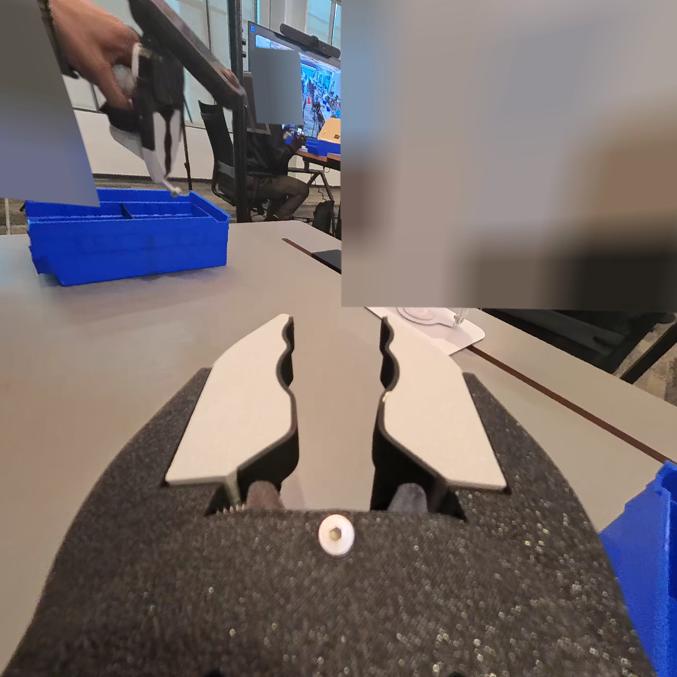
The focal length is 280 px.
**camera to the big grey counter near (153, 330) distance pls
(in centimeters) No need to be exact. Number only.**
40

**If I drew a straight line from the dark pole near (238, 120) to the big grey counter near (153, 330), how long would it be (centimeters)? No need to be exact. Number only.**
122

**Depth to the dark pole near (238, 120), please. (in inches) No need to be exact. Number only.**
47

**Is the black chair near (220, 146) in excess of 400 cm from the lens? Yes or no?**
No.

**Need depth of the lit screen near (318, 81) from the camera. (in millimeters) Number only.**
3938

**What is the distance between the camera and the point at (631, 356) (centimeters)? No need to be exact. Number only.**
213

